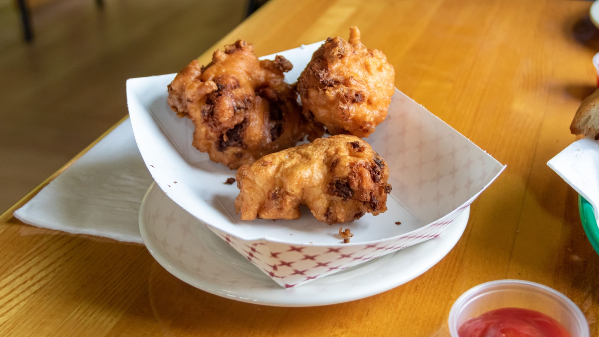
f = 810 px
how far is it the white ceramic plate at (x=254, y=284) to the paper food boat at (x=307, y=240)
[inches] It's about 1.7 in.
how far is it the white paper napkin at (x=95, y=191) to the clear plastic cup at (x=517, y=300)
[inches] It's about 9.7 in.
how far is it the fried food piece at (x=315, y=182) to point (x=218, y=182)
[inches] It's about 2.9 in.
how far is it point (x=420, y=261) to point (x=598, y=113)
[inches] It's about 5.9 in.
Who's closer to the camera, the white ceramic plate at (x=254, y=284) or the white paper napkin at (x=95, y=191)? the white ceramic plate
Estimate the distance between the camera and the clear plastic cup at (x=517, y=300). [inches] 14.8 in.
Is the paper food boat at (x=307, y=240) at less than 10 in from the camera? no
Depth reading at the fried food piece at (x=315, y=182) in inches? It's about 16.2 in away.
